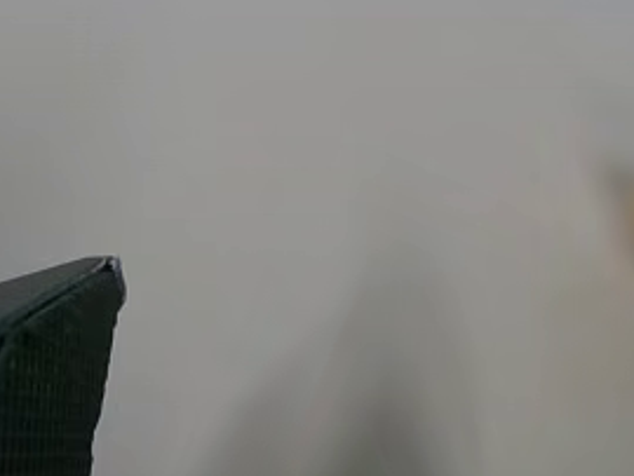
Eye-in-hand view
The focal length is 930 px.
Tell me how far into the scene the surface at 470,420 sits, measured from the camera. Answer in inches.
~6.2 inches.

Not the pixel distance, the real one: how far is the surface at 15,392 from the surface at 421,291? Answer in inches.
~4.3 inches.

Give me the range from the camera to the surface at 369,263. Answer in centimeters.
~17.4 centimeters.

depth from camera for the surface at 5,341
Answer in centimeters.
~7.5 centimeters.

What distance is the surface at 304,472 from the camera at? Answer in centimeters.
~13.9 centimeters.

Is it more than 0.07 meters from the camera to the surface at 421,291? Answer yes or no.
Yes.

